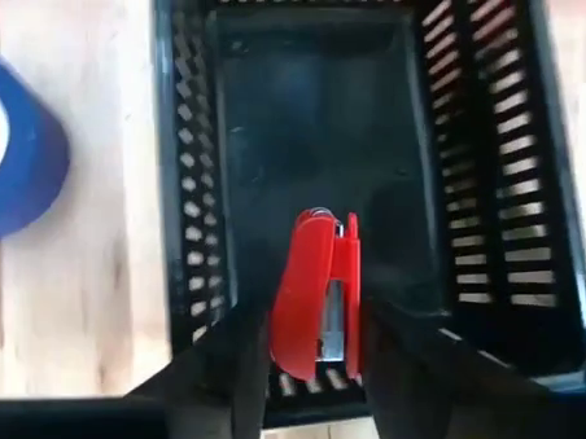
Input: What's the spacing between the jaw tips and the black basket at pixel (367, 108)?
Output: Close to 0.090 metres.
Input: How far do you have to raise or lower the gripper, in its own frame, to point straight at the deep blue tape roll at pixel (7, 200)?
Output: Looks like 0.021 metres up.
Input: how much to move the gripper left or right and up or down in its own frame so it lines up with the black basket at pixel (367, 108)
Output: Move 0.025 metres right and 0.044 metres up.
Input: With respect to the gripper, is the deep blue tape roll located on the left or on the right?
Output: It's left for the deep blue tape roll.
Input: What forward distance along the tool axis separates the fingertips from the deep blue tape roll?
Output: Still 0.028 metres.
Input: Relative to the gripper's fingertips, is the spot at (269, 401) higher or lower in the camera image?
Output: The spot at (269, 401) is lower in the camera image.
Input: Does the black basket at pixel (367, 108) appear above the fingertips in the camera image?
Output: Yes.
